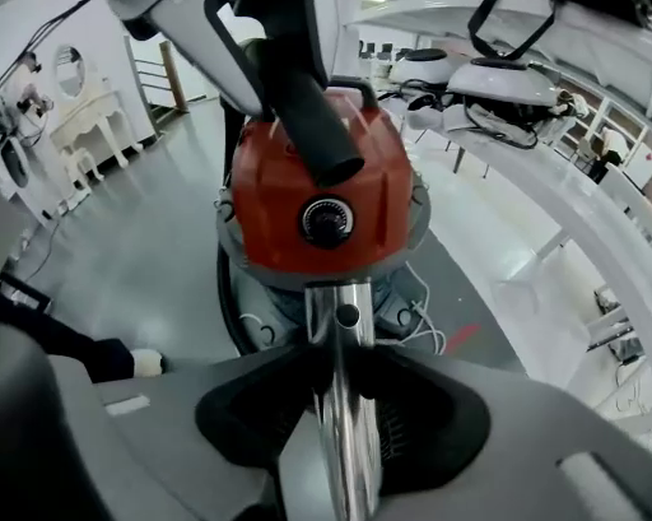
Question: Of the red vacuum cleaner located at column 320, row 194 and pixel column 297, row 115, which one is farther from the camera?
A) pixel column 297, row 115
B) the red vacuum cleaner located at column 320, row 194
Answer: B

Question: Guess how far pixel column 266, row 168 is from the lens.
A) 9.7 cm
B) 14.8 cm
Answer: B

Question: Depth reading at pixel column 427, row 172?
A) 112.6 cm
B) 190.4 cm
Answer: A

Question: Camera distance of pixel column 511, row 206?
A) 43.1 cm
B) 89.7 cm
C) 20.7 cm
Answer: B

Question: Range to pixel column 485, row 214?
A) 41.7 cm
B) 85.7 cm
C) 176.2 cm
Answer: B

